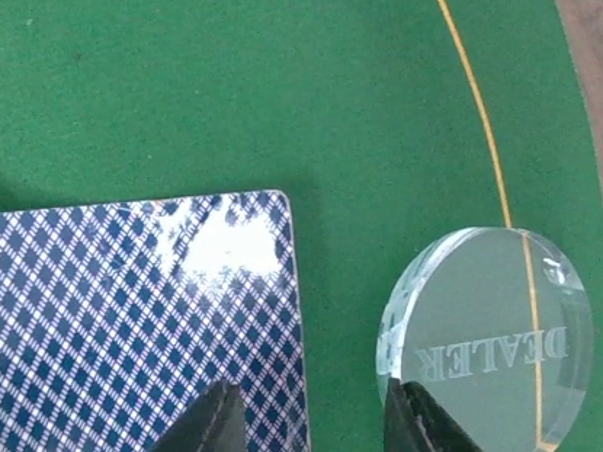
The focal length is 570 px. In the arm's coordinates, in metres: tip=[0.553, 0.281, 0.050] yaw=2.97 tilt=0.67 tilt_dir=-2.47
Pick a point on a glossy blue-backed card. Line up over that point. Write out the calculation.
Glossy blue-backed card: pixel (95, 316)
Spot straight below the gripper: (280, 393)
Offset right in the image ≈ -0.033 m
Offset up in the image ≈ 0.016 m
Image right, in the arm's axes = (cos(yaw), sin(yaw)) = (cos(2.97), sin(2.97)) = (-0.985, 0.171)
Image up, in the arm's axes = (-sin(yaw), cos(yaw)) = (-0.171, -0.985)
Move = offset right × image right + offset up × image up = -0.033 × (-0.985, 0.171) + 0.016 × (-0.171, -0.985) = (0.030, -0.021) m
Goal = tip + move = (0.553, 0.281) + (0.030, -0.021) = (0.583, 0.260) m
Length of the move = √(0.030² + (-0.021)²) = 0.037 m
Already lined up (within 0.02 m)? 0.037 ≥ 0.02, so no
